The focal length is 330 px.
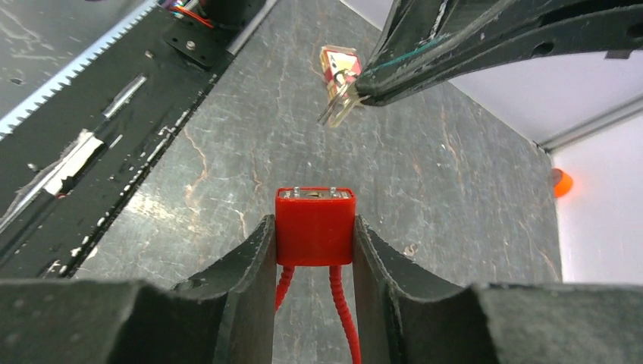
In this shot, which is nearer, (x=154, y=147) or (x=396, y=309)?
(x=396, y=309)

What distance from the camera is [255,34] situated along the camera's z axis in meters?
0.500

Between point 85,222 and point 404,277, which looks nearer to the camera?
point 404,277

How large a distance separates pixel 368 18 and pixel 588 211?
599mm

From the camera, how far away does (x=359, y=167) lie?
1.619 feet

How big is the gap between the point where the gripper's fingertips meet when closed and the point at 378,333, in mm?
75

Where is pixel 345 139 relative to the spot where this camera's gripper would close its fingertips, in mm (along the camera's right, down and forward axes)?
(40, -83, 352)

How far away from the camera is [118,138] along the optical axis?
353 mm

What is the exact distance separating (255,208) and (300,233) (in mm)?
269

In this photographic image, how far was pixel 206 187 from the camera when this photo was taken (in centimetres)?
37.7

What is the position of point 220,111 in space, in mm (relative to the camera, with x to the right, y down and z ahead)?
(-129, -92, 423)

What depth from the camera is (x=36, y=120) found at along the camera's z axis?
322 millimetres

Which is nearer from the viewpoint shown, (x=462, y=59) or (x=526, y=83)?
(x=462, y=59)

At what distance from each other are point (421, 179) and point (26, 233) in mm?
503

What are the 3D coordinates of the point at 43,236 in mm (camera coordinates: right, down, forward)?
(-249, 49, 292)

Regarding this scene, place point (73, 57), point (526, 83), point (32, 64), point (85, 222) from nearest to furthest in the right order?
point (85, 222) < point (32, 64) < point (73, 57) < point (526, 83)

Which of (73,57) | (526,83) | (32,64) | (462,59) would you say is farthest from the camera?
(526,83)

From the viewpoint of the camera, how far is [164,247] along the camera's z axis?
33.4cm

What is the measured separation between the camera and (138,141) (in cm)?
36.2

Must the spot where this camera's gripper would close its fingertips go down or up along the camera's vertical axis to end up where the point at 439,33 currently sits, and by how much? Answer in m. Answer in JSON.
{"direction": "up", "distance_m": 0.081}

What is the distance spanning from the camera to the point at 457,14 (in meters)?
0.140

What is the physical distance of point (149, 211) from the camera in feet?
1.115

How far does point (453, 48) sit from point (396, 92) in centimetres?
2.8

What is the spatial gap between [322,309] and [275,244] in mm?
289

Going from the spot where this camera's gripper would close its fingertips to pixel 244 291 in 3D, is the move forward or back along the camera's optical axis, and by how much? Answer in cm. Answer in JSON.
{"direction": "back", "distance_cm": 7.8}

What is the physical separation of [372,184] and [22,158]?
40.5 centimetres

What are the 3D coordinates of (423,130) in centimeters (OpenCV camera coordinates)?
(18.9, -9.7, 59.7)
